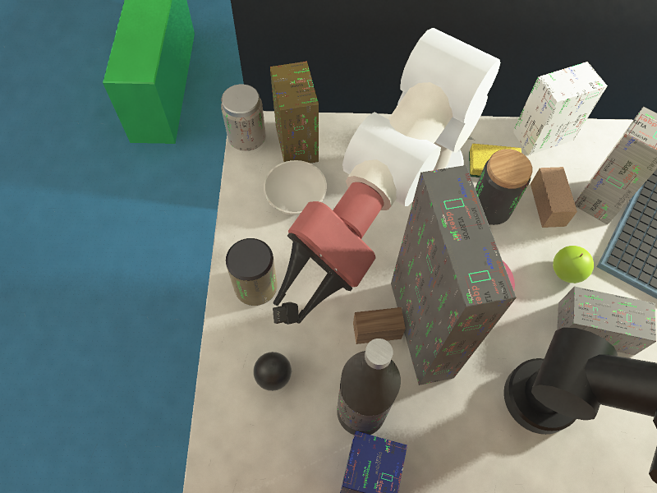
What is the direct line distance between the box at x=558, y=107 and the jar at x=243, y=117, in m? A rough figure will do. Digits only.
0.56

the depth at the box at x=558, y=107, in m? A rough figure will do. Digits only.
1.02

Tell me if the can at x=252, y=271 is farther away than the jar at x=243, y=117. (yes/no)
no

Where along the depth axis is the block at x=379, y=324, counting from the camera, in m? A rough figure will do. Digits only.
0.92

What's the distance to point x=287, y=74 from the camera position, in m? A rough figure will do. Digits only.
1.01

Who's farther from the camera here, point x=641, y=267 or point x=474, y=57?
point x=641, y=267

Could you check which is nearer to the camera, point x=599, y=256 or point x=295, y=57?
point x=599, y=256

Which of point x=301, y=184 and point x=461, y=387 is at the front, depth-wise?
point x=461, y=387

